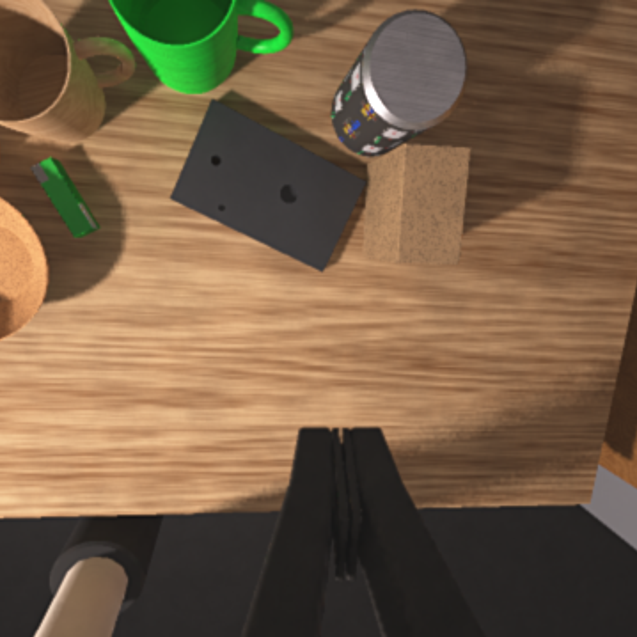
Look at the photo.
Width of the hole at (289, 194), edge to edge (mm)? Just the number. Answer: 16
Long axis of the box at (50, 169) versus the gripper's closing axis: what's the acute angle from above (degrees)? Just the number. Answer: 63
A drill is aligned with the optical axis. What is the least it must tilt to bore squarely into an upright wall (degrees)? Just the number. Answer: 75
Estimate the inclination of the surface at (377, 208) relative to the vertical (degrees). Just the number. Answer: 0
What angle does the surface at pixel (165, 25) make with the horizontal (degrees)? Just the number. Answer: 0
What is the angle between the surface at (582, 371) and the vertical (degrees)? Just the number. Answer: 90
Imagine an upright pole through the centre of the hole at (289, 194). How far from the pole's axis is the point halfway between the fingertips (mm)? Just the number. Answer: 96
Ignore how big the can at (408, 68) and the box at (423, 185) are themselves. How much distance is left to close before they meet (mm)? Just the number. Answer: 6
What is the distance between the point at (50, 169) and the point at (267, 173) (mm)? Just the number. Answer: 177
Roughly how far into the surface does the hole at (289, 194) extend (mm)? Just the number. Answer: 8
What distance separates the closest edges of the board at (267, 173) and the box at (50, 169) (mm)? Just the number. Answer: 67
